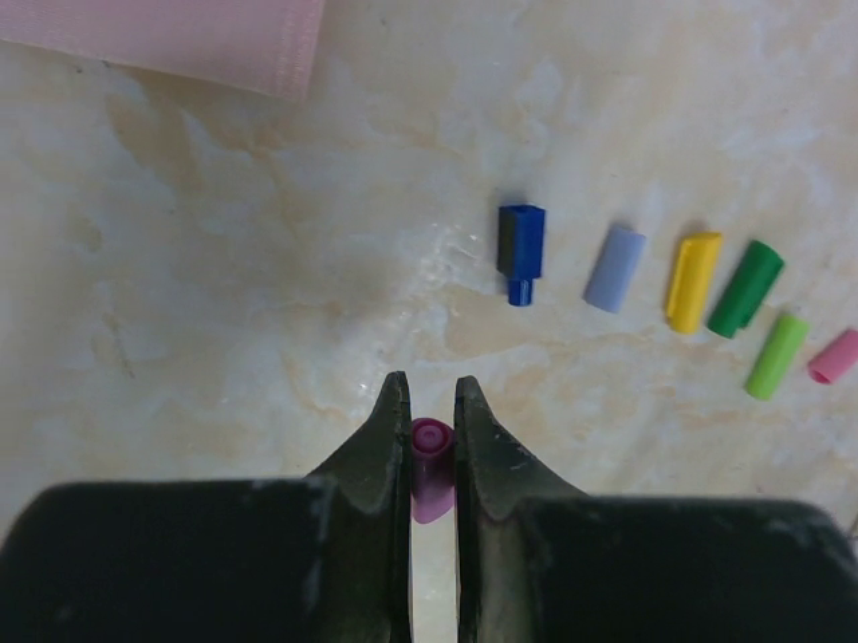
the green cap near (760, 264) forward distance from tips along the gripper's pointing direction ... 78mm
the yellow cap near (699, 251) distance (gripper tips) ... 124mm
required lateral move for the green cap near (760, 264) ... Right
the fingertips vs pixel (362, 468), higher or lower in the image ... Higher
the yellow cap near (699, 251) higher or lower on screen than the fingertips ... Higher
